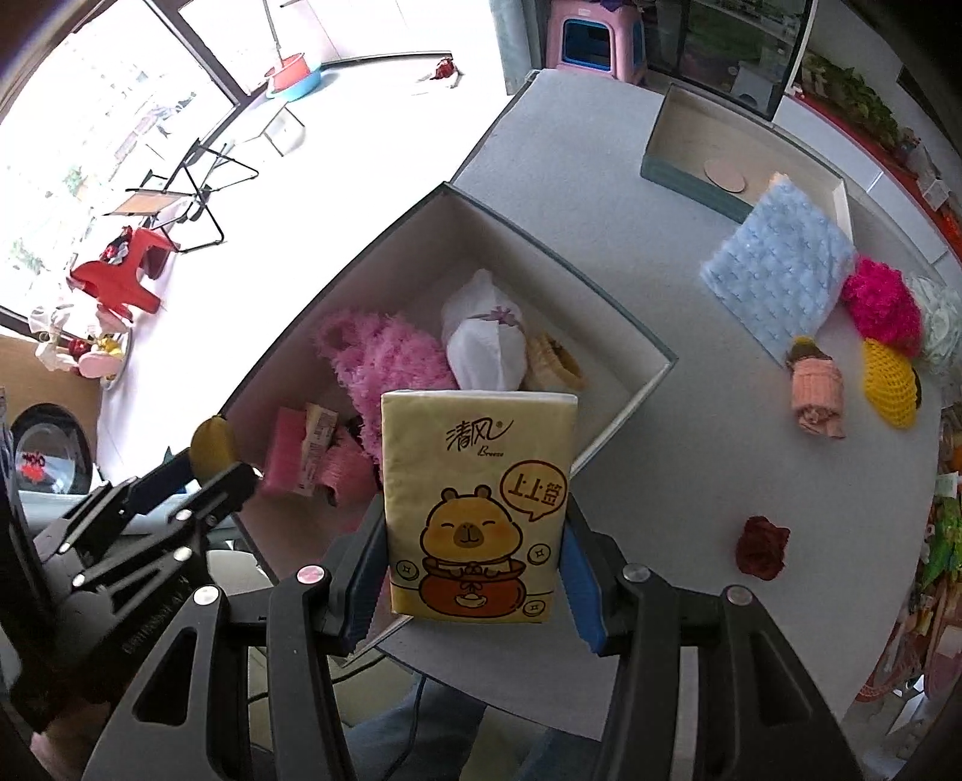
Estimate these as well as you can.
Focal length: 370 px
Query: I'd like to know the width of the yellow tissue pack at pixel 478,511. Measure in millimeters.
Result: Side to side, the width of the yellow tissue pack at pixel 478,511 is about 50 mm.
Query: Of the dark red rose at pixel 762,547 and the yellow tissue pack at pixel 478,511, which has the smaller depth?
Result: Of the yellow tissue pack at pixel 478,511 and the dark red rose at pixel 762,547, the one nearer the lens is the yellow tissue pack.
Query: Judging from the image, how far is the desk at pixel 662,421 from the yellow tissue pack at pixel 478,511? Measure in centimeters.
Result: The estimated distance from the yellow tissue pack at pixel 478,511 to the desk at pixel 662,421 is 22.6 cm.
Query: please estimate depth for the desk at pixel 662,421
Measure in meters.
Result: From the viewpoint of this photo, the desk at pixel 662,421 is 0.266 m away.
